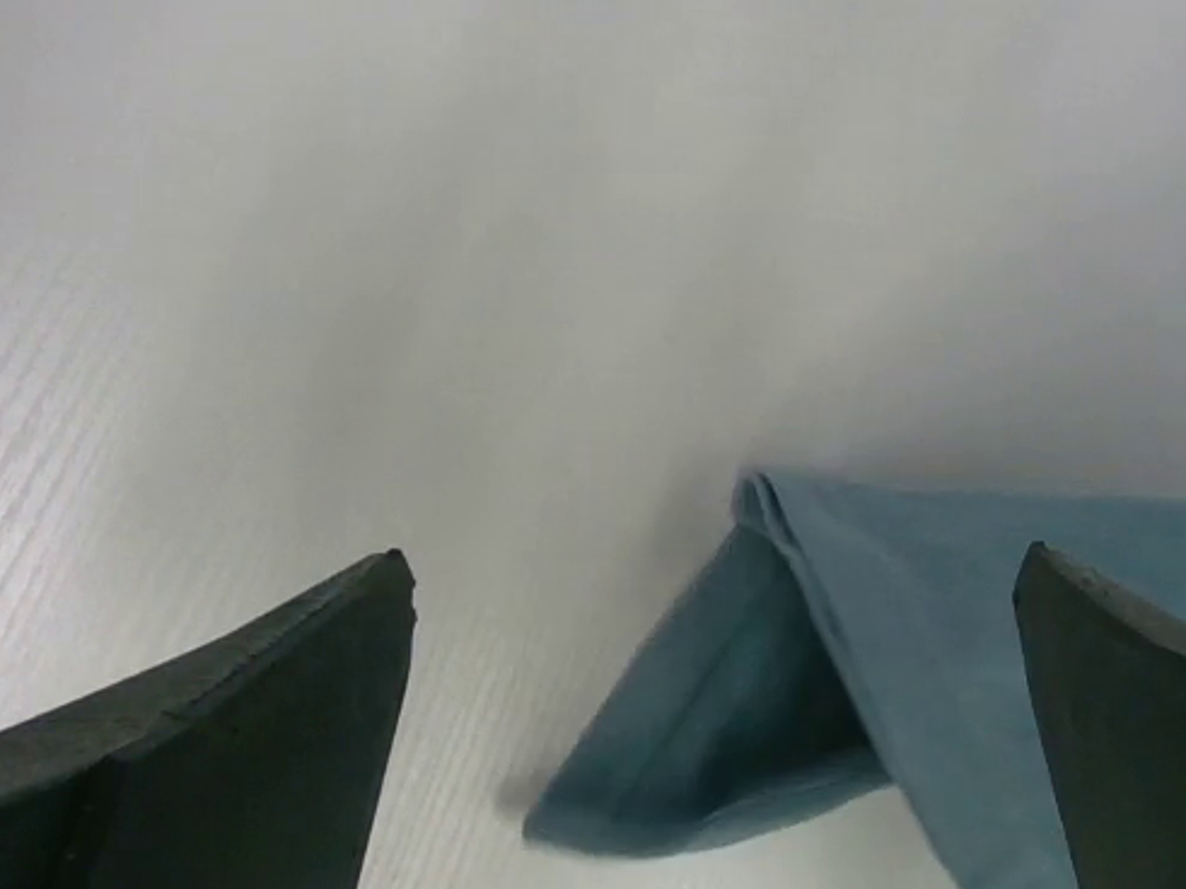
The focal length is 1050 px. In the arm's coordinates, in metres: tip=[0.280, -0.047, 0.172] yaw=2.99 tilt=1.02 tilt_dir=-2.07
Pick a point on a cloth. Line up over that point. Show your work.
Cloth: pixel (822, 684)
Spot straight below the gripper: (437, 541)
Error right in the picture: about 0.123 m
Error up in the picture: about -0.049 m
Picture right, in the arm's axes = (cos(yaw), sin(yaw)) = (cos(2.99), sin(2.99)) = (-0.989, 0.151)
Picture up, in the arm's axes = (-sin(yaw), cos(yaw)) = (-0.151, -0.989)
Move = error right * picture right + error up * picture up = 0.123 * (-0.989, 0.151) + (-0.049) * (-0.151, -0.989) = (-0.114, 0.067) m
New position = tip + move = (0.280, -0.047) + (-0.114, 0.067) = (0.166, 0.020) m
Length of the move = sqrt((-0.114)^2 + 0.067^2) = 0.132 m
Lined up already (within 0.02 m)? 0.132 >= 0.02, so no
